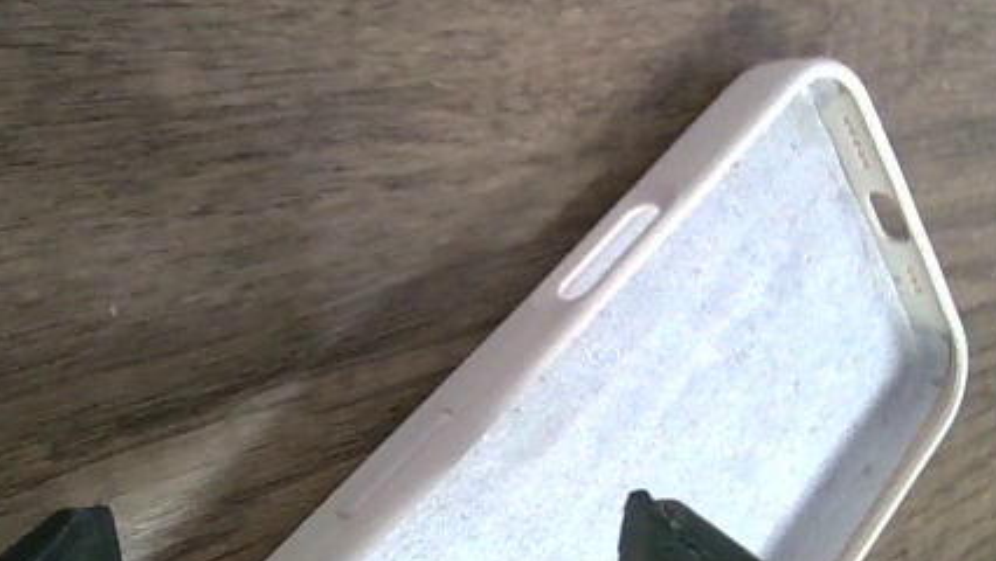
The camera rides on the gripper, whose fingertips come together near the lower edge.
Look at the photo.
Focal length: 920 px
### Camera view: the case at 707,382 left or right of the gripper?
right

